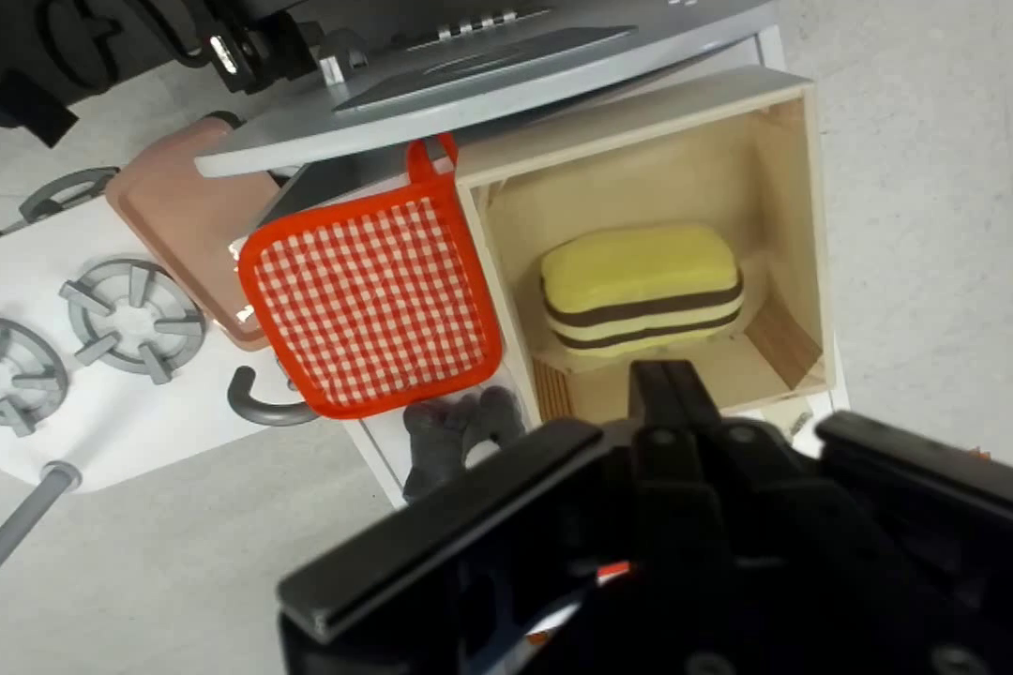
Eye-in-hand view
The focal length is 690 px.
### Suppose the square fabric potholder at (370,301) is moved to where the yellow oblong plush toy at (641,266) now sits. Which way does it go in the image, right or left?
Right.

### Spin the picture half a turn in its own plane. Which side of the yellow oblong plush toy at (641,266) is the square fabric potholder at (370,301) on then, left or right?
Right.

